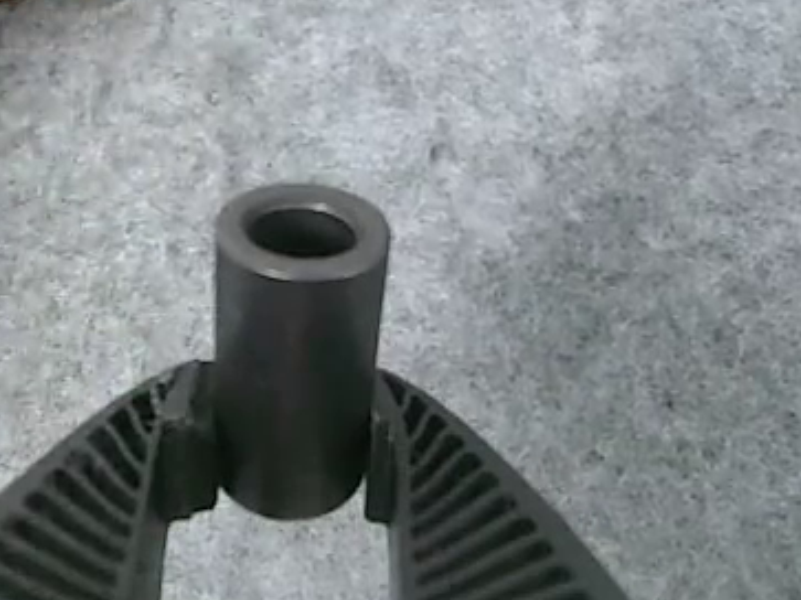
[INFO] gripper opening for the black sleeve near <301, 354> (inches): 0.7
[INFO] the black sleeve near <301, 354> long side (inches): 1.7
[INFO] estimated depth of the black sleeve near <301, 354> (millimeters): 112
